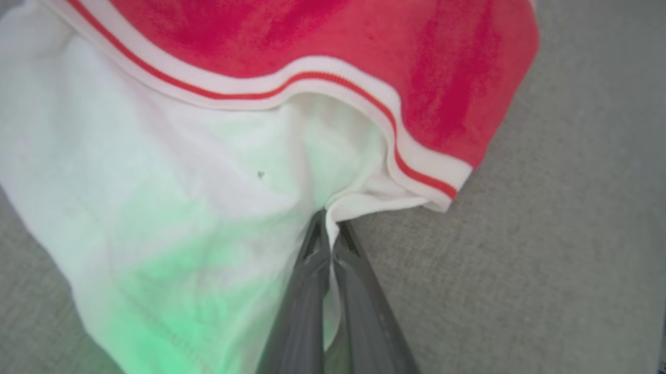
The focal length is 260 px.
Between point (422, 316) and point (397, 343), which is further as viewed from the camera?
point (422, 316)

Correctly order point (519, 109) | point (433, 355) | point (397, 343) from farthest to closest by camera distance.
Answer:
point (519, 109) > point (433, 355) > point (397, 343)

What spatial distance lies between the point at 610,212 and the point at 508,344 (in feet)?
0.237

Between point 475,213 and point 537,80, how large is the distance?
6.9 centimetres

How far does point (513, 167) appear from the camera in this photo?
0.101 m

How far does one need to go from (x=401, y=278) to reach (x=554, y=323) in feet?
0.202

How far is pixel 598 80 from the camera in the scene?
115 mm

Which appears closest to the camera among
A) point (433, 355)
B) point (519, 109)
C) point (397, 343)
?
point (397, 343)

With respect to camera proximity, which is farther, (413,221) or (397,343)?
(413,221)

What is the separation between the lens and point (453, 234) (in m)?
0.094

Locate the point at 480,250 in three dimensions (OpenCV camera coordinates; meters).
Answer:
(0.053, 0.023, 0.094)

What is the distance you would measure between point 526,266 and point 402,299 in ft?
0.163

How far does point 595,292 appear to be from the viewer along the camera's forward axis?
0.320 ft

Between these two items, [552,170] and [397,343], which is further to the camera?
[552,170]

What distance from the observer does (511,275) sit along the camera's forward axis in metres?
0.094

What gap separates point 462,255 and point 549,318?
4.1cm

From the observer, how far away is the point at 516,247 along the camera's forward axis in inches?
3.77

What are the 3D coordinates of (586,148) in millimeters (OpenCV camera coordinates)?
(109, -16, 108)

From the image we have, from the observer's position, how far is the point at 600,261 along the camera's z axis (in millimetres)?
100

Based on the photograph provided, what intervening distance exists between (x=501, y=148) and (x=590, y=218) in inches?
1.87

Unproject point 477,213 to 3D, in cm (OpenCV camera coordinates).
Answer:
(5.4, 1.0, 9.6)

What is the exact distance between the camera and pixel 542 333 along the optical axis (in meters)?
0.092

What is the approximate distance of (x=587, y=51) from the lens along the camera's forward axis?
11.8cm
